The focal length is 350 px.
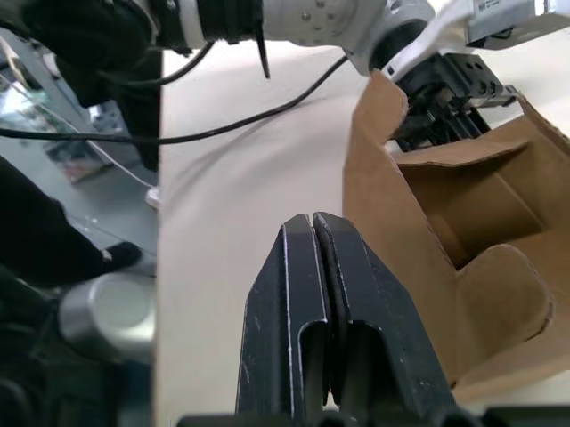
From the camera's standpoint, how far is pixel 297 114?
0.966ft

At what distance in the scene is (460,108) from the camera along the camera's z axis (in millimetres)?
188

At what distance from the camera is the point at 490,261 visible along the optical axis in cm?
8.8

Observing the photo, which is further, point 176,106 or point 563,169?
point 176,106

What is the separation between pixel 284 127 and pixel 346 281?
0.24 meters

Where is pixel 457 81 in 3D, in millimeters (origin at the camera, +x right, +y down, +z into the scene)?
(90, -68, 180)

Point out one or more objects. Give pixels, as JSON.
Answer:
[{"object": "box", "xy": [392, 223]}]

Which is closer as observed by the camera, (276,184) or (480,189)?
(480,189)

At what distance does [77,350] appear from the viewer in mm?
337

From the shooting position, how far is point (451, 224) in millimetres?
176

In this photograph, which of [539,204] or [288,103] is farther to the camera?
[288,103]

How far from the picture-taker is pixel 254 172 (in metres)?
0.27

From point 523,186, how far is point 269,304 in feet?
0.46

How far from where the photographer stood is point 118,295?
14.60 inches

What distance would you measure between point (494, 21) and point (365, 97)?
9.3cm

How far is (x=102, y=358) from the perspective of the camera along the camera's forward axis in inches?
13.37

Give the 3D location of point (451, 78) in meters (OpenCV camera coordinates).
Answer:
(0.088, -0.070, 0.181)

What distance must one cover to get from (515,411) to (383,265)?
3.1 centimetres
